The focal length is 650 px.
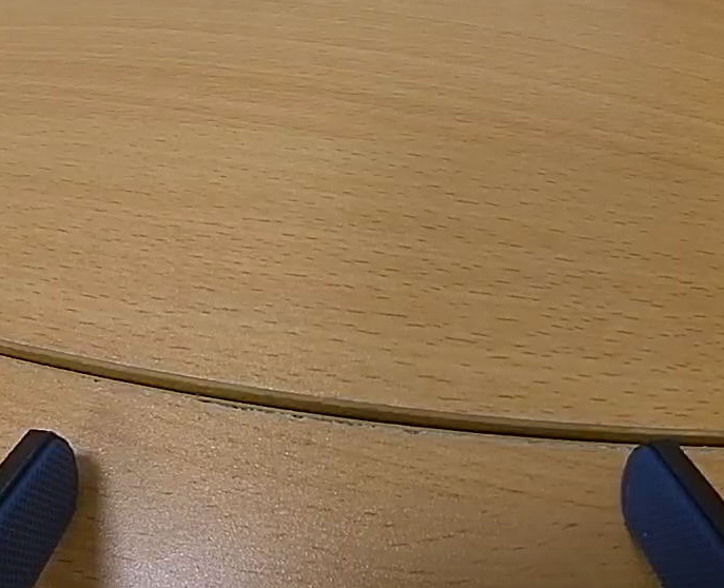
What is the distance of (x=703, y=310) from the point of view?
13.2 centimetres

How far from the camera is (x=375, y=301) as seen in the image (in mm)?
132

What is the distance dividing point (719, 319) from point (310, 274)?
3.61 inches

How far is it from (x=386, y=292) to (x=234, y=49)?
0.301 feet

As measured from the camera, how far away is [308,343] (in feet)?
0.417

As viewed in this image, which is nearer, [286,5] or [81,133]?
[81,133]

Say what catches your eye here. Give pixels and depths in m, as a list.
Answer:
- wooden desk (299, 108): 0.162 m

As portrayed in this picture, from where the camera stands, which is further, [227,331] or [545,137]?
[545,137]

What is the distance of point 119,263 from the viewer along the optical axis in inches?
5.37

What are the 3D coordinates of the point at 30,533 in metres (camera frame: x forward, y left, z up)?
(0.088, 0.052, -0.039)

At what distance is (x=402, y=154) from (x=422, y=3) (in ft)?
0.223

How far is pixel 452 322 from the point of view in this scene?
0.130 metres

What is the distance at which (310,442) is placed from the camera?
0.383 ft

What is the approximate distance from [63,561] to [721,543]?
4.23 inches

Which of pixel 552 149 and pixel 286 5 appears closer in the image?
pixel 552 149

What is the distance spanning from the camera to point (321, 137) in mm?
157

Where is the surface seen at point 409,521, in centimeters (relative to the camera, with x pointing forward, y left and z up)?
(10.9, -0.8, -4.0)

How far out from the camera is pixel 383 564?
10.5 cm
